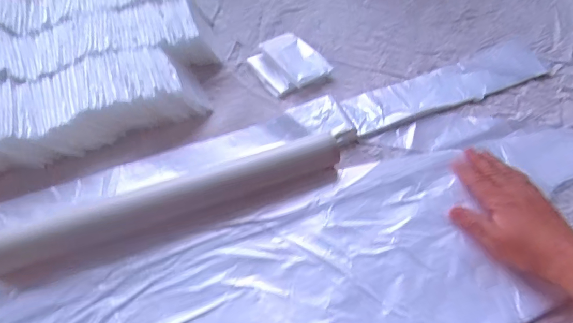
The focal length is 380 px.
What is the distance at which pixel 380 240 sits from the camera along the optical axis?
39.0 cm

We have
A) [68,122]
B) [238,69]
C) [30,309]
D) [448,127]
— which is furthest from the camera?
[238,69]

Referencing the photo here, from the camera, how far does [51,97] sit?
43.2cm

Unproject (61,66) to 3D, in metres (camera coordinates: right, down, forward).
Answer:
(-0.271, -0.115, 0.461)

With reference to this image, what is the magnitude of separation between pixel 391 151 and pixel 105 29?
399 mm

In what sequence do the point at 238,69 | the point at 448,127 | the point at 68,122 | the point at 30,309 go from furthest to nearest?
1. the point at 238,69
2. the point at 448,127
3. the point at 68,122
4. the point at 30,309

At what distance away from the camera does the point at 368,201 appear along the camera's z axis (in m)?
0.415

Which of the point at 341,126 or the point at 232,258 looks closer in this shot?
the point at 232,258

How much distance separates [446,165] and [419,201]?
6.0 cm

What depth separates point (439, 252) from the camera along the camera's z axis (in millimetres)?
384

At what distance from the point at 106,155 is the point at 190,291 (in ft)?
0.652

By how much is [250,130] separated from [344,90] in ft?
0.469

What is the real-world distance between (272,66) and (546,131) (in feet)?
1.171

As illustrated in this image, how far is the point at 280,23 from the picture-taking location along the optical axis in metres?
0.596

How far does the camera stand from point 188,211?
15.86 inches

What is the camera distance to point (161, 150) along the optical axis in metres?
0.454

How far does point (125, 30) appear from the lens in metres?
0.500

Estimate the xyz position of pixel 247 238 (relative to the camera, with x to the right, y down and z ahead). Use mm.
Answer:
(-39, 78, 387)

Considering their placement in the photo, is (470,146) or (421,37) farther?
(421,37)

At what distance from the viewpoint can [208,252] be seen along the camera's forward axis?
379 mm

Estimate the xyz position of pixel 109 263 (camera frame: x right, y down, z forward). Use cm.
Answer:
(-17.0, 9.8, 36.9)

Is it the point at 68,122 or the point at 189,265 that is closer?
the point at 189,265

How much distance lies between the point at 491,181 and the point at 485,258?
0.274 ft
